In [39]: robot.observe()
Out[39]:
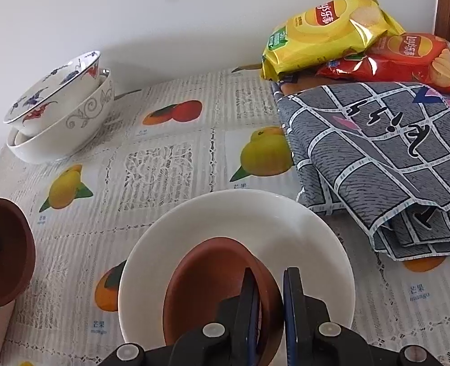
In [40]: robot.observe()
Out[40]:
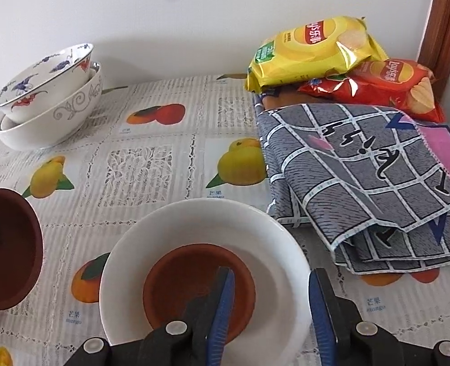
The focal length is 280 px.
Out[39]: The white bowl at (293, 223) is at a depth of 15 centimeters.
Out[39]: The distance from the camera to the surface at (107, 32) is 40 centimeters.
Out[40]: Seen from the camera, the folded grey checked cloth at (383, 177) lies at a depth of 23 centimeters.
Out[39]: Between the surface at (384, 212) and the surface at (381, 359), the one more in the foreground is the surface at (381, 359).
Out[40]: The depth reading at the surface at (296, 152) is 22 centimeters.
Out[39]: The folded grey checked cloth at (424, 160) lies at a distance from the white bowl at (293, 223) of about 14 centimeters.
